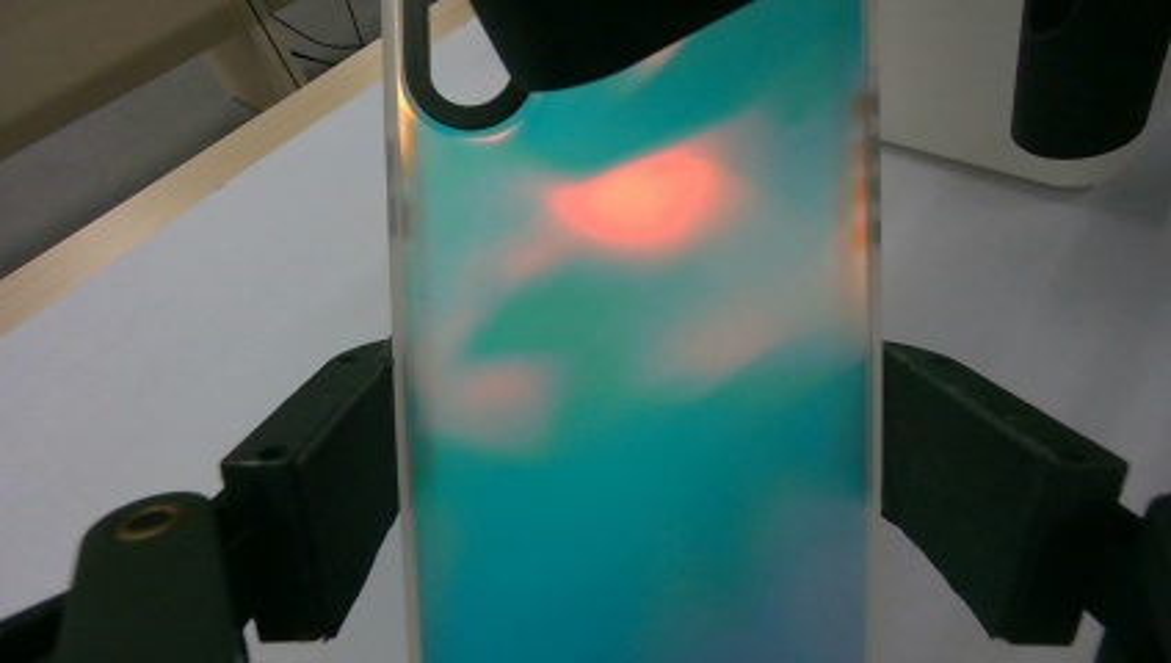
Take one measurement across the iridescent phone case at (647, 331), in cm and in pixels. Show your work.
Real size ~ 6.1 cm
Edge pixels: (396, 331), (874, 331)
Size in the image = 874 - 396 = 478 px
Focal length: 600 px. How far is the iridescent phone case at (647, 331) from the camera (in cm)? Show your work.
Depth = focal length * real size / size in the image = 600 * 6.1 / 478 = 7.7 cm
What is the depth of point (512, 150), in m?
0.074
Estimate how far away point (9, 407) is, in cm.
26.1
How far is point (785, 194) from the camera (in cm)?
7.5
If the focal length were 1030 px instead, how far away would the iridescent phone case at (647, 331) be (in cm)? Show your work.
Depth = focal length * real size / size in the image = 1030 * 6.1 / 478 = 13.1 cm
